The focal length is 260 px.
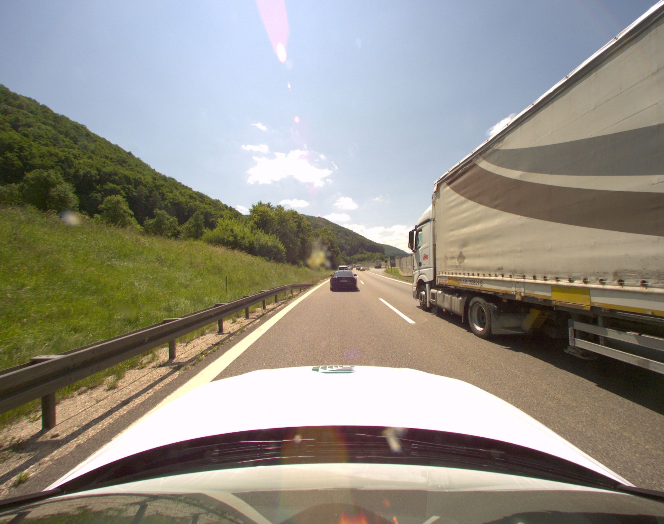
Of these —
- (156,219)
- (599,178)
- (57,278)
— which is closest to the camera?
(599,178)

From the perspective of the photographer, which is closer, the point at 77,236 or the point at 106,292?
the point at 106,292

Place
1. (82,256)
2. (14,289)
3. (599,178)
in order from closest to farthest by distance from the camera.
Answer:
(599,178) < (14,289) < (82,256)

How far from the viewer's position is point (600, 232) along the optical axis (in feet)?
10.3

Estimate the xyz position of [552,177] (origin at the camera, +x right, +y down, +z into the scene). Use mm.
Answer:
(3131, -1191, 3792)

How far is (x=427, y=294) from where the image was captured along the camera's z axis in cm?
896

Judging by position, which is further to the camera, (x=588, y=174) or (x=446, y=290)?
(x=446, y=290)

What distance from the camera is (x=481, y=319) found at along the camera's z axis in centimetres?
568

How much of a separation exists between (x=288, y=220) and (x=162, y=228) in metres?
43.0

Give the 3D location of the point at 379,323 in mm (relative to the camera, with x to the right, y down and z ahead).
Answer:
(1311, 1695, 7328)

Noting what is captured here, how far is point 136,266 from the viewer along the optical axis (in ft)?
34.5

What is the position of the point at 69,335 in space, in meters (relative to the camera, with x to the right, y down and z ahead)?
(-5.44, 1.51, 5.35)

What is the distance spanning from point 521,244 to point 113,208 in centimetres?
8340

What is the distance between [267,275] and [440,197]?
62.5 ft

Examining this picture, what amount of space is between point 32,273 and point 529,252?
1084cm

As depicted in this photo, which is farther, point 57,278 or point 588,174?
point 57,278

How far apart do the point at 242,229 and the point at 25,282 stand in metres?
39.0

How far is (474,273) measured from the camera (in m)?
5.80

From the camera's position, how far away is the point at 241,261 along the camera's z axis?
22.5m

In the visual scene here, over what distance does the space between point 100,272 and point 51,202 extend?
2704 inches

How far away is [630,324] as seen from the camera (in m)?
3.38

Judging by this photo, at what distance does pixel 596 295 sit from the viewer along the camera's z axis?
3.20 m

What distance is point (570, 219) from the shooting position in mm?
3535
